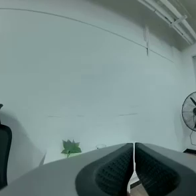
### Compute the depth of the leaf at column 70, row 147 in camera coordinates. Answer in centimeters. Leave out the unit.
96.4

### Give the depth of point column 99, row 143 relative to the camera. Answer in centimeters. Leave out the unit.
109.7

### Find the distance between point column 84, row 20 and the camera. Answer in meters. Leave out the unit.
1.184

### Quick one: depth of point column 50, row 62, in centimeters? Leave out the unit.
102.8

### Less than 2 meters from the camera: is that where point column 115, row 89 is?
yep

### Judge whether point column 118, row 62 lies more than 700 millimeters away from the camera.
yep

